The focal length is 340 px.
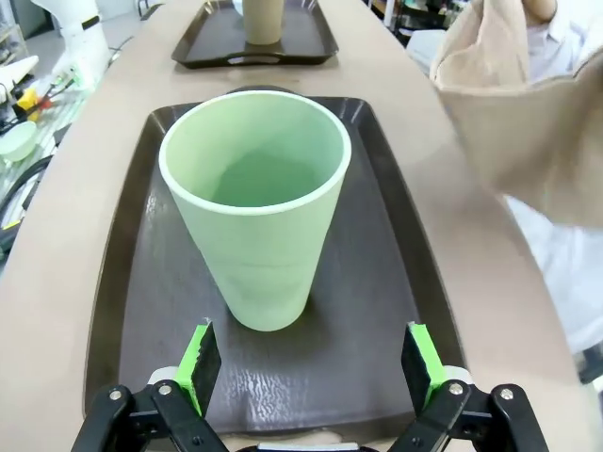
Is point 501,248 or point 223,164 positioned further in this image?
point 501,248

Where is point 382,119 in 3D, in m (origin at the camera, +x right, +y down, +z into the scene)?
(0.104, -0.155, 0.438)

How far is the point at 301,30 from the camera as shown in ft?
2.001

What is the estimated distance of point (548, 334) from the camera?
26.5cm

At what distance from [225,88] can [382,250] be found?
336 mm

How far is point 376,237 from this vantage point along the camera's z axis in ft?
1.043

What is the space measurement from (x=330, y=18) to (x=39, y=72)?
3.355 m

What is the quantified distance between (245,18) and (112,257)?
47.9 centimetres

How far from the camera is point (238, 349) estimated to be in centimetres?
25.0

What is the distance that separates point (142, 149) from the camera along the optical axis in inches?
13.76

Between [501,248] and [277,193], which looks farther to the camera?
[501,248]

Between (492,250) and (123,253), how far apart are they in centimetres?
36.1

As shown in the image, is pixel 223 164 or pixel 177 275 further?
pixel 177 275

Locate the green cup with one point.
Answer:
[255,201]

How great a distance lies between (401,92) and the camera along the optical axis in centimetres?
48.4

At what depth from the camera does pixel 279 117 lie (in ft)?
0.592

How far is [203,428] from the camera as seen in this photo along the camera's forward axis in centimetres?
7.6

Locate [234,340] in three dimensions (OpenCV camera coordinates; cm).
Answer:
(-5.5, 8.3, 25.4)
